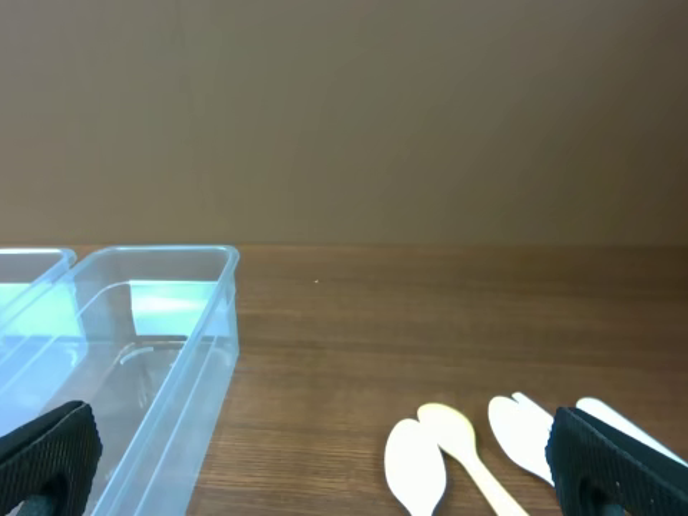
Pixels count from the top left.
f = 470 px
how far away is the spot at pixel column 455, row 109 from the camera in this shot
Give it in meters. Roughly 0.543 meters.
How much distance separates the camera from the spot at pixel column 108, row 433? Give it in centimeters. About 33.2 centimeters from the camera.
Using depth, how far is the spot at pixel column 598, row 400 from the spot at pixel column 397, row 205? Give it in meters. Looks like 0.324 meters.
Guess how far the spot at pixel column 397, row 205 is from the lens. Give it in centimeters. Close to 60.1 centimeters.
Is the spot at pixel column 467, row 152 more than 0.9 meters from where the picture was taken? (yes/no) No
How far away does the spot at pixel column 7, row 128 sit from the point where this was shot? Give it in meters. Looks like 0.582 meters.
